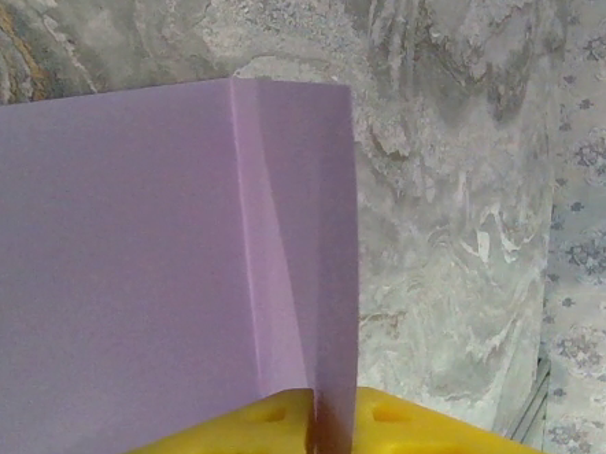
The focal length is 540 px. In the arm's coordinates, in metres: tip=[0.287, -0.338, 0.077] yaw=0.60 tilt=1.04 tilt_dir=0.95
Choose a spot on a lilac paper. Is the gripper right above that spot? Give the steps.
Lilac paper: pixel (70, 313)
Going straight down, the gripper lands at: (114, 347)
Error right in the image: about -0.009 m
Error up in the image: about 0.011 m
Image right, in the arm's axes = (cos(yaw), sin(yaw)) = (cos(0.60), sin(0.60)) = (0.825, 0.565)
Image up, in the arm's axes = (-sin(yaw), cos(yaw)) = (-0.565, 0.825)
Move = error right * image right + error up * image up = -0.009 * (0.825, 0.565) + 0.011 * (-0.565, 0.825) = (-0.014, 0.004) m
Target = tip + move = (0.287, -0.338) + (-0.014, 0.004) = (0.273, -0.334) m
Distance to move = sqrt((-0.014)^2 + 0.004^2) = 0.015 m
Lined up (within 0.02 m)? 0.015 < 0.02, so yes
